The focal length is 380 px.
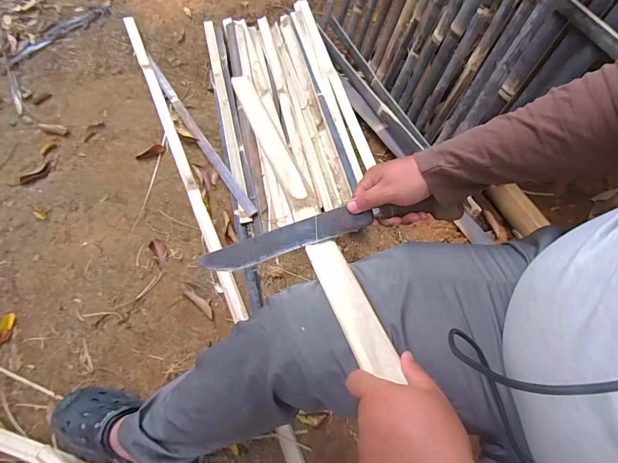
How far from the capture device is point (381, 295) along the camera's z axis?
0.436 meters

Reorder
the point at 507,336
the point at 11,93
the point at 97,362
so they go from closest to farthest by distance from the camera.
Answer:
the point at 507,336
the point at 97,362
the point at 11,93

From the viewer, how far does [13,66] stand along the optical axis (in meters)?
1.370

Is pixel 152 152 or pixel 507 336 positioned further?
pixel 152 152

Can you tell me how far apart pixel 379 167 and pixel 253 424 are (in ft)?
1.330

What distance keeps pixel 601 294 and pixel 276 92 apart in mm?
1110

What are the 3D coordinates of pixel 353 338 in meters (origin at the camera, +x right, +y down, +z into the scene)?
(0.050, 0.117, 0.410)

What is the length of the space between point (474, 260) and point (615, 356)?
21.1cm

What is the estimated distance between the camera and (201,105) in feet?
4.085

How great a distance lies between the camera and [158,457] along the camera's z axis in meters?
0.658

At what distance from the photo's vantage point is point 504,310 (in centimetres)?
40.9

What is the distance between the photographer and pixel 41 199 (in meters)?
1.095

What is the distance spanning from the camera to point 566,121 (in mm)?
380

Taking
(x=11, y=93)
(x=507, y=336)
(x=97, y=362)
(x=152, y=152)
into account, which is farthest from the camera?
(x=11, y=93)

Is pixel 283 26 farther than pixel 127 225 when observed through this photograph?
Yes

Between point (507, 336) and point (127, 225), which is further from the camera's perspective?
point (127, 225)

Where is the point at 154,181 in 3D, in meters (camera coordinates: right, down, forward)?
(-0.418, -0.138, 1.081)

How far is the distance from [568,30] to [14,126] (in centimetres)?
149.6

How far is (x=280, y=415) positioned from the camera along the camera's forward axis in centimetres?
51.6

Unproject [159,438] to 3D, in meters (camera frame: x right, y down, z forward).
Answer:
(-0.241, 0.341, 0.645)

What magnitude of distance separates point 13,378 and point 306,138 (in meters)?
0.890

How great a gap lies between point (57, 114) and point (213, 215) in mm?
658

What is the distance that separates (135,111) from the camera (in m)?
1.218
